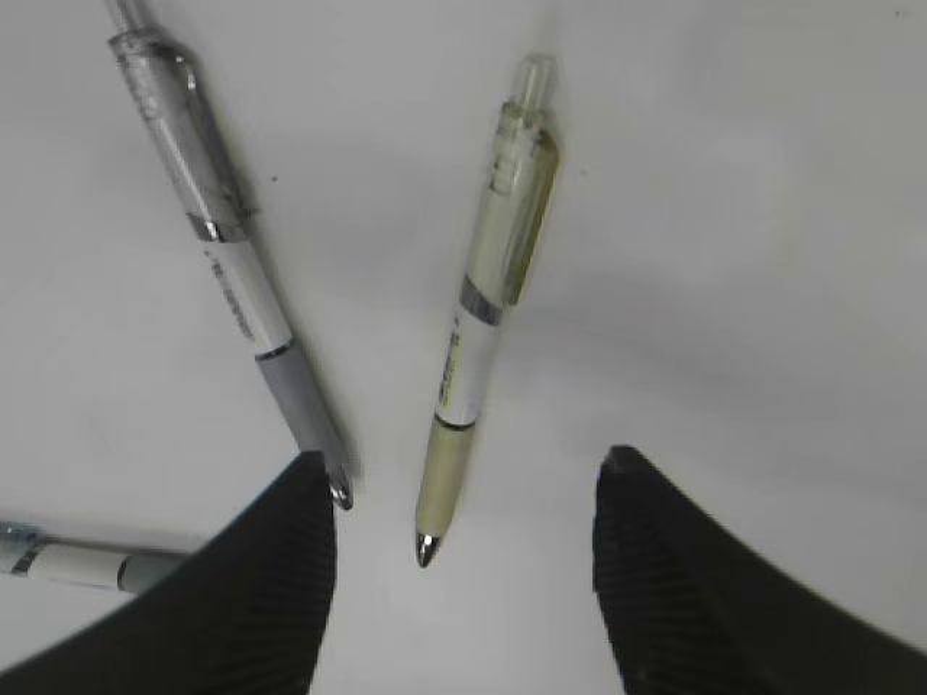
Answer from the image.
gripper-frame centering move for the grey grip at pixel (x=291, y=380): Left 4 centimeters, down 2 centimeters
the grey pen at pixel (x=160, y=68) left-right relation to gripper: Left
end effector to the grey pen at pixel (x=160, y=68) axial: 8 centimeters
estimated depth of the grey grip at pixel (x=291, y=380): 20 centimeters
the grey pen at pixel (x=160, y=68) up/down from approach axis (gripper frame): Up 6 centimeters
